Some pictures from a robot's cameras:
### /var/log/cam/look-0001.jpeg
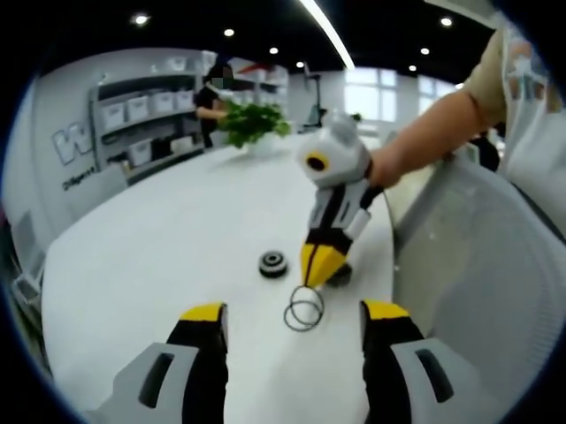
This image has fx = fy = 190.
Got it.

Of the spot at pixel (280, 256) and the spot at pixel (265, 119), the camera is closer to the spot at pixel (280, 256).
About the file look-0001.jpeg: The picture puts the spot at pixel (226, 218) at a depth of 40.5 centimeters.
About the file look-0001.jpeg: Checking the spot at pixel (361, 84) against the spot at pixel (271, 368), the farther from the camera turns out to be the spot at pixel (361, 84).
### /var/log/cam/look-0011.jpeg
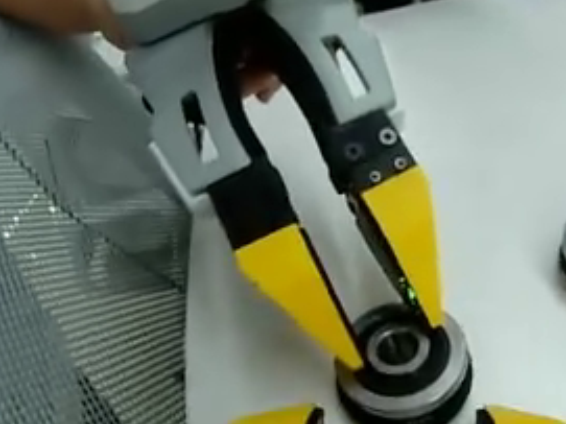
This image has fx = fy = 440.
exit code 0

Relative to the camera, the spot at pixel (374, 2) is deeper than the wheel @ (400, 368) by 284.9 centimeters.
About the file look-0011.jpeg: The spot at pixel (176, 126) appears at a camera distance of 13.1 centimeters.
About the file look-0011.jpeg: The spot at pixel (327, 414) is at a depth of 13.6 centimeters.
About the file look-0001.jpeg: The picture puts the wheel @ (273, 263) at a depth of 25.4 centimeters.
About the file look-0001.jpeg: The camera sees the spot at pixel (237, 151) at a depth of 113.5 centimeters.
